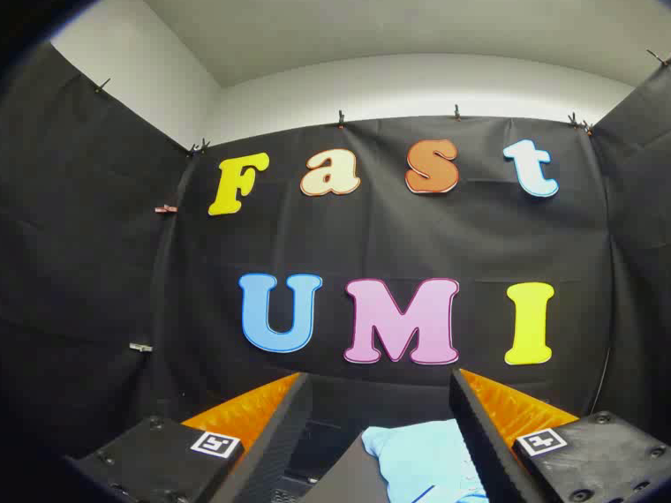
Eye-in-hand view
Between the surface at <311, 196> and the surface at <297, 290>, the distance is 0.415 meters.
In the depth comparison of the surface at <591, 232> and the surface at <396, 138>, the closer one is the surface at <591, 232>.
Comparing the surface at <394, 115> and the surface at <297, 290>, the smaller distance from the camera belongs to the surface at <297, 290>.
A string stretched from the surface at <396, 138> to the surface at <417, 153> would measure 0.134 meters.
Comparing how far the surface at <417, 153> and the surface at <199, 221> are from the camera, the nearer is the surface at <417, 153>.
The depth of the surface at <311, 196> is 1.100 meters.
The surface at <394, 115> lies at a distance from the surface at <199, 221> of about 1.065 meters.
